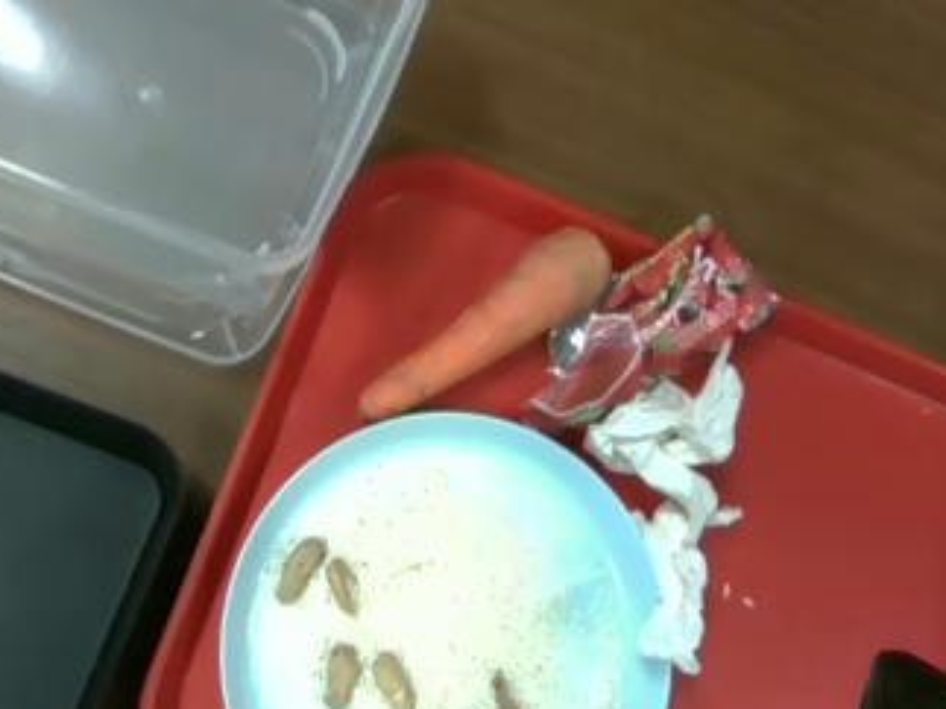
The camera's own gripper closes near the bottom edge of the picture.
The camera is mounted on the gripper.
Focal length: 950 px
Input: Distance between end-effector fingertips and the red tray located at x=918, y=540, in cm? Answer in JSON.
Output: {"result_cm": 43.9}
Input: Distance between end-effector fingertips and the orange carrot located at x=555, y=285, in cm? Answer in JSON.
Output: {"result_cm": 33.1}
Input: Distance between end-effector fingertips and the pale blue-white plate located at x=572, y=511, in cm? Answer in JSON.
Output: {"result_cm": 32.1}
